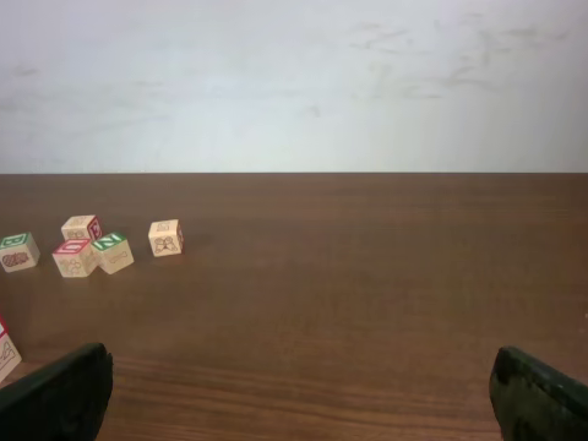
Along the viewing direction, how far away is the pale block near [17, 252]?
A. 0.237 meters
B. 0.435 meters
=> B
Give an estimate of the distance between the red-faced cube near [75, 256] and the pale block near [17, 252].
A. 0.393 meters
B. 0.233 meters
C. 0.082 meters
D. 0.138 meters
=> C
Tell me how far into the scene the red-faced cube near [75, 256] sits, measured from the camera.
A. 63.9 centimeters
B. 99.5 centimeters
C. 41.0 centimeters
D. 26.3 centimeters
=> C
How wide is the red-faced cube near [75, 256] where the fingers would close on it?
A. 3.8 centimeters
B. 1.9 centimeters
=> A
